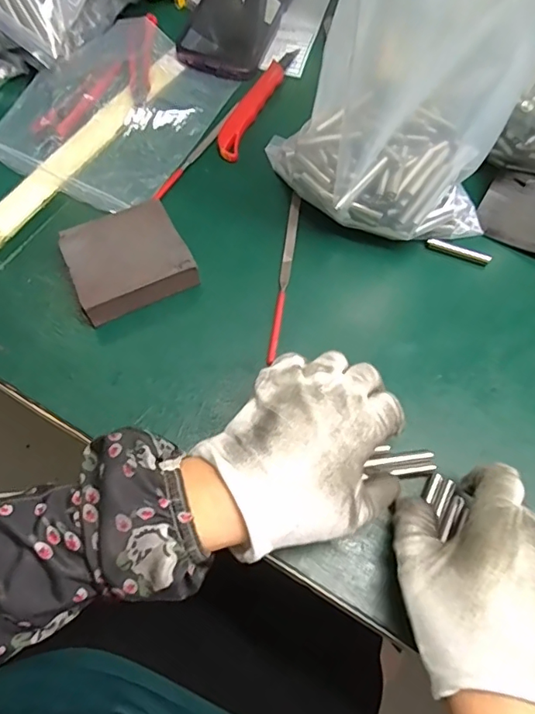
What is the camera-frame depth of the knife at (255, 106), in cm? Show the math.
Edges: (292, 51), (228, 162)
True span across the view ~ 11.5 cm
Span in the image = sqrt((292 - 228)**2 + (162 - 51)**2) = 128 px
Focal length ~ 510 px
Depth = focal length * true span / span in the image = 510 * 11.5 / 128 = 45.8 cm
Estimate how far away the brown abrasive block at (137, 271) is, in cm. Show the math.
Edges: (72, 284), (181, 238)
True span across the view ~ 8.5 cm
Span in the image = sqrt((181 - 72)**2 + (284 - 238)**2) = 118 px
Depth = focal length * true span / span in the image = 510 * 8.5 / 118 = 36.7 cm
